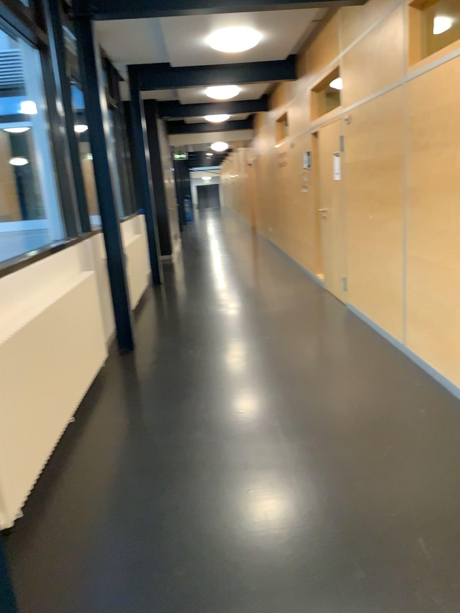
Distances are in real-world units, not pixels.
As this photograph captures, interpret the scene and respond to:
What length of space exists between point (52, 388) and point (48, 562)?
1.05 m

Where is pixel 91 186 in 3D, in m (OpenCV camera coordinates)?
(-1.24, -1.02, 4.58)

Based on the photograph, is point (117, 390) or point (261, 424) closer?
point (261, 424)

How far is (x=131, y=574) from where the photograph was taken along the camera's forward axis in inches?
77.3

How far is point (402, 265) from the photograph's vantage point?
3.88m

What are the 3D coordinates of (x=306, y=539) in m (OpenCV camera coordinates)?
(0.32, 0.98, 2.08)

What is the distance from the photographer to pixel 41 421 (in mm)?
2652

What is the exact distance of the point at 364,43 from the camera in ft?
14.3

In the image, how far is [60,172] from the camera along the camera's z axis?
13.8 ft

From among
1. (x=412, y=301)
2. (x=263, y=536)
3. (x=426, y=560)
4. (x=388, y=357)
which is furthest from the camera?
(x=388, y=357)

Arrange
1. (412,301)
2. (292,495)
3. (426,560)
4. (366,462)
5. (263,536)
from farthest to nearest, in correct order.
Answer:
(412,301)
(366,462)
(292,495)
(263,536)
(426,560)

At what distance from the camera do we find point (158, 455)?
9.25 feet

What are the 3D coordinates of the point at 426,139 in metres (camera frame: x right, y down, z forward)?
(1.27, -1.04, 3.28)

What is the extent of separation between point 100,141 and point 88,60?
2.16 feet

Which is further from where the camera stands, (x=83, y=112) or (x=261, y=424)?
(x=83, y=112)

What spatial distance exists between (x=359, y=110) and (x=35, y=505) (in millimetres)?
4023

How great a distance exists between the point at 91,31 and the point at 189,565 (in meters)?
4.17

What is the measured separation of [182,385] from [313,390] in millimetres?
974

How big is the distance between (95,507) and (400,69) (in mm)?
3496

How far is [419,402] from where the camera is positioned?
10.6 feet

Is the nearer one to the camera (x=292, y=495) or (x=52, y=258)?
(x=292, y=495)

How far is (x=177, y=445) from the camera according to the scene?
2.91m

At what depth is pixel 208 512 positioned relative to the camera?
2.30 meters
